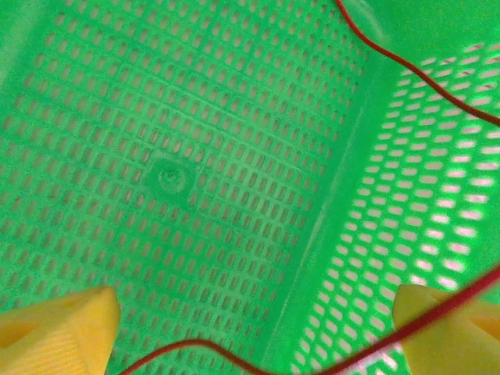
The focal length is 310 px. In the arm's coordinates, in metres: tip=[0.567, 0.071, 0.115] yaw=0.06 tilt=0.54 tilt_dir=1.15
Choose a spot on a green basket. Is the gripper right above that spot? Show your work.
Green basket: at (221, 160)
Spot straight below the gripper: (215, 253)
Error right in the image ≈ 0.003 m
Error up in the image ≈ 0.053 m
Image right, in the arm's axes = (cos(yaw), sin(yaw)) = (cos(0.06), sin(0.06)) = (0.998, 0.060)
Image up, in the arm's axes = (-sin(yaw), cos(yaw)) = (-0.060, 0.998)
Move = error right × image right + error up × image up = 0.003 × (0.998, 0.060) + 0.053 × (-0.060, 0.998) = (0.000, 0.053) m
New position = tip + move = (0.567, 0.071) + (0.000, 0.053) = (0.567, 0.124) m
Length of the move = √(0.000² + 0.053²) = 0.053 m
Lined up (within 0.02 m)? 0.053 ≥ 0.02, so no
